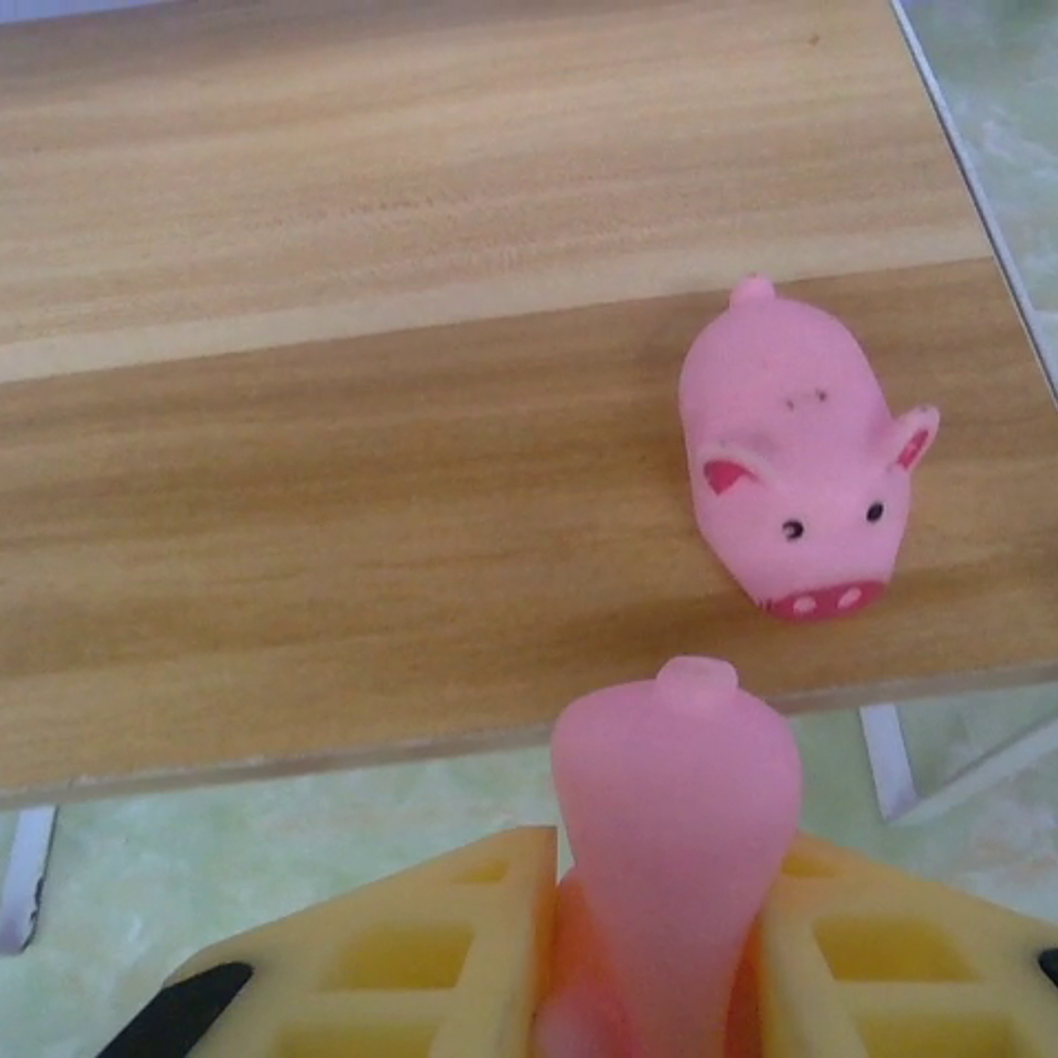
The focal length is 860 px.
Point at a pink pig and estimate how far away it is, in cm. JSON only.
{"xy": [677, 805], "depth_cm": 7.3}
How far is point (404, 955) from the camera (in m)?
0.07
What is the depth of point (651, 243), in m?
0.17
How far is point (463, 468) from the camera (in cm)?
14.8
